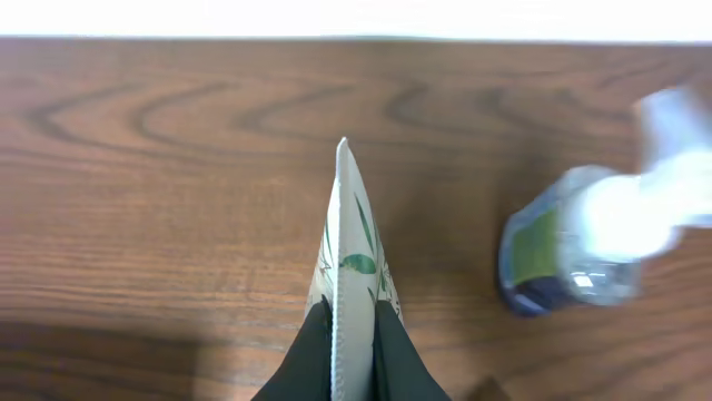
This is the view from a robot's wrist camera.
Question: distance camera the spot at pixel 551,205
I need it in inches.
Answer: 8.2

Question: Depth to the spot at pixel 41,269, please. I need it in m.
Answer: 0.284

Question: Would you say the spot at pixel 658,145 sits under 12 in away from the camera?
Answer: Yes.

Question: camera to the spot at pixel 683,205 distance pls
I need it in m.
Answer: 0.142

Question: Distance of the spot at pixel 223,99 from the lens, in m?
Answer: 0.346

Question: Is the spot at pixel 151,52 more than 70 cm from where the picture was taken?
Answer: No.

